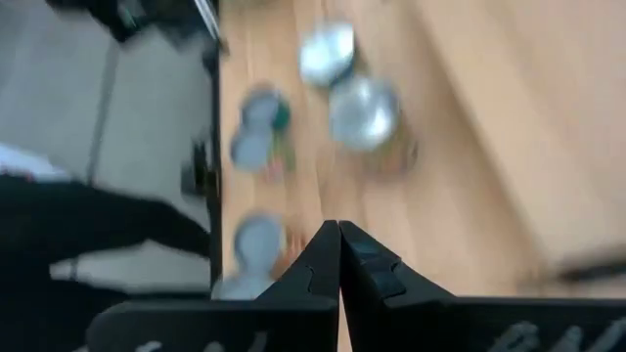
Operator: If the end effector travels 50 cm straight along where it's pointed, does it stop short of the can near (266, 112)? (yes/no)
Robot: no
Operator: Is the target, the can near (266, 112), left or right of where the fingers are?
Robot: left
